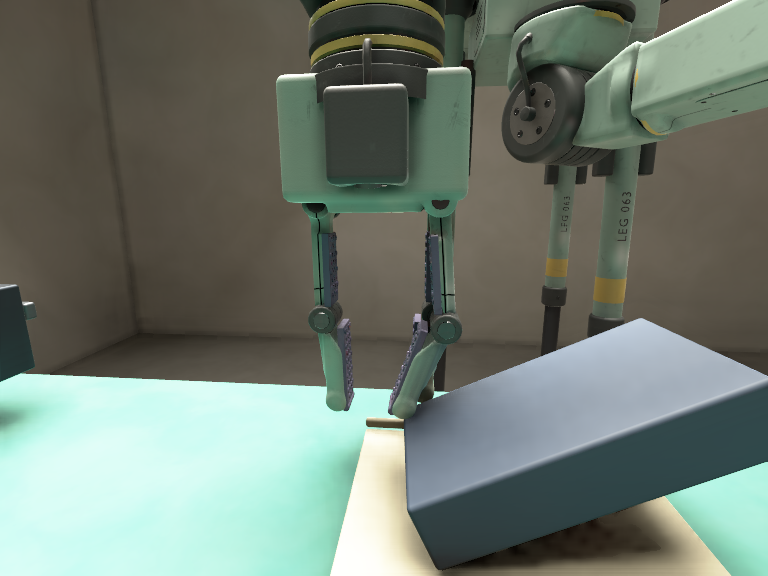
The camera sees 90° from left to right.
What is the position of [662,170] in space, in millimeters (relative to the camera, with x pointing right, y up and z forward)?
(1582, 667, 2176)

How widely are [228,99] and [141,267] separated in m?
1.259

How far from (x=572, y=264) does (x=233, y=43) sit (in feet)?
7.904

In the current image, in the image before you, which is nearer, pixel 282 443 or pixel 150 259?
pixel 282 443

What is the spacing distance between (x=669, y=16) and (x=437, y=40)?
8.917 ft

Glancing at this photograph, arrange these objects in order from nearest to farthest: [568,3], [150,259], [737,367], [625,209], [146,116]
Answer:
[737,367] → [568,3] → [625,209] → [146,116] → [150,259]

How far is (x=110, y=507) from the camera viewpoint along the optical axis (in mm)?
183

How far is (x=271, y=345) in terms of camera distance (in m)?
2.466

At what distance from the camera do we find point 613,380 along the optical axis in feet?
0.508

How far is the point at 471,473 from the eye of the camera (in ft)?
0.461

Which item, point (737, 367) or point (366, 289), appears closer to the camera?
point (737, 367)

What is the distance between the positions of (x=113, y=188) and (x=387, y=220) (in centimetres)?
178.1

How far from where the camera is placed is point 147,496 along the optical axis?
19.0cm

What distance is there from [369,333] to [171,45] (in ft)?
6.960

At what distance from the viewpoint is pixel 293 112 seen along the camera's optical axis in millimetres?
165

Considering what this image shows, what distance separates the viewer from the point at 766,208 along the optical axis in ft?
7.107

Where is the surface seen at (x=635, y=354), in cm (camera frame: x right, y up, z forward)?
(10.8, -2.9, 16.4)

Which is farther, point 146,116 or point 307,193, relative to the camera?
point 146,116

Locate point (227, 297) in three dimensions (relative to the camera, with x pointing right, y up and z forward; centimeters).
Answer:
(-105.8, -6.4, 259.1)

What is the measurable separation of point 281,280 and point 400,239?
32.71 inches

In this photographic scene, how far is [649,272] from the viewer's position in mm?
2299

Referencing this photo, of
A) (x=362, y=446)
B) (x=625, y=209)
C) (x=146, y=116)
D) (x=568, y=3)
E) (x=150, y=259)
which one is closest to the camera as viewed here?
(x=362, y=446)

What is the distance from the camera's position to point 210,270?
2.562m
